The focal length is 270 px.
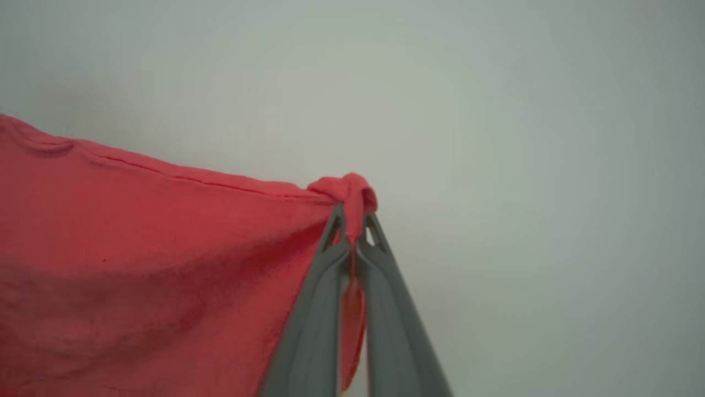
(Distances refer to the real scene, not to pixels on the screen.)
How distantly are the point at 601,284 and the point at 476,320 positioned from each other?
0.108 m

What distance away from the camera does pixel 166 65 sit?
0.247 metres

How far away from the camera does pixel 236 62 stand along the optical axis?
23.2 cm

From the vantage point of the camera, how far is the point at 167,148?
275 millimetres

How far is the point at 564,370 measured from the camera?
25.6 centimetres

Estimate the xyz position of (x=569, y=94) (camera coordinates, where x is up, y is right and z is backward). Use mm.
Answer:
(100, 218, -259)

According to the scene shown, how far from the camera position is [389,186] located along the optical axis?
0.233 meters

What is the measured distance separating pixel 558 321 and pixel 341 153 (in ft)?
0.817

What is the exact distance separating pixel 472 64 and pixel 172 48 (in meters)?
0.284

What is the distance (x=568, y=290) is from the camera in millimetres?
225

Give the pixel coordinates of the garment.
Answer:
[137, 247]

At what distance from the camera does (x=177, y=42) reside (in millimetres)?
238

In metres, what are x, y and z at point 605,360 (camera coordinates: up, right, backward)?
(-0.156, 0.240, -0.238)

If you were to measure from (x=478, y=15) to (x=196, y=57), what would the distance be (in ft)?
0.879

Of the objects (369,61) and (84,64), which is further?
(84,64)

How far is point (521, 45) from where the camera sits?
0.259 m

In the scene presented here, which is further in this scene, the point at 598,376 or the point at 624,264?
the point at 598,376

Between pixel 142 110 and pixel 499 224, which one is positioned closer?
pixel 499 224
